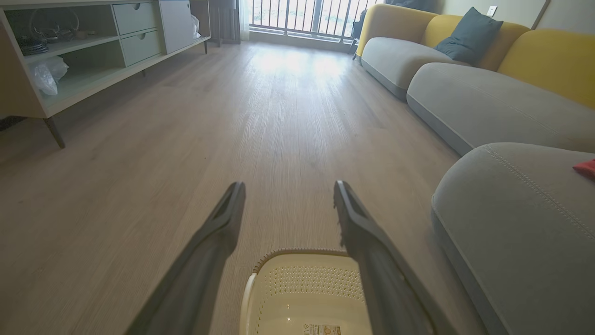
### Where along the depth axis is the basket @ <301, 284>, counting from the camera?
Its depth is about 50.3 cm.

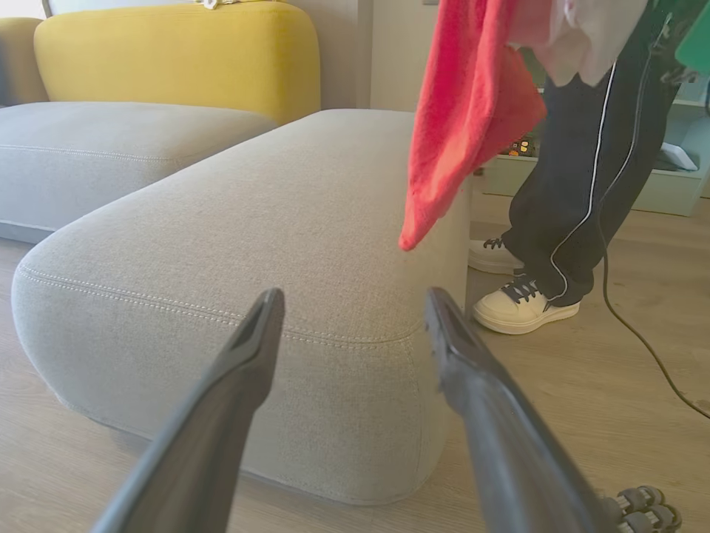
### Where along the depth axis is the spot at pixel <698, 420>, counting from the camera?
Its depth is about 64.4 cm.

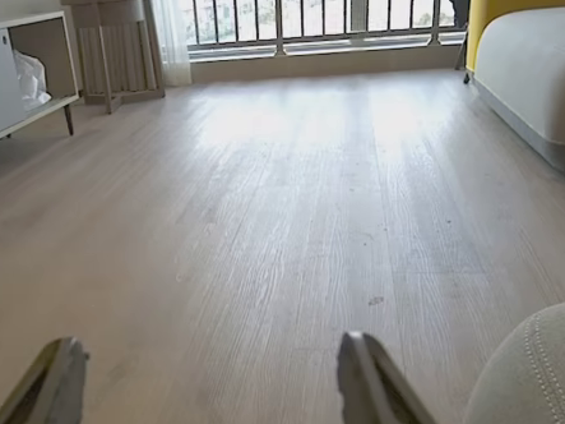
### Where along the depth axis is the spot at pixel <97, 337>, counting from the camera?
Its depth is about 113.0 cm.

